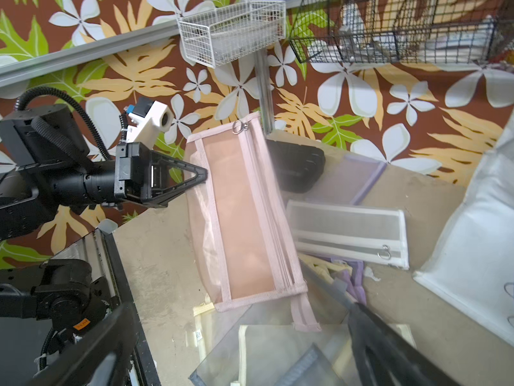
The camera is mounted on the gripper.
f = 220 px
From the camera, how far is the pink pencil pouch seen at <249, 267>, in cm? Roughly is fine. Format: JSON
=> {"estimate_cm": 25}
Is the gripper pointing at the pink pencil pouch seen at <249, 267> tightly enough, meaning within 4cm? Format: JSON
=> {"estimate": false}
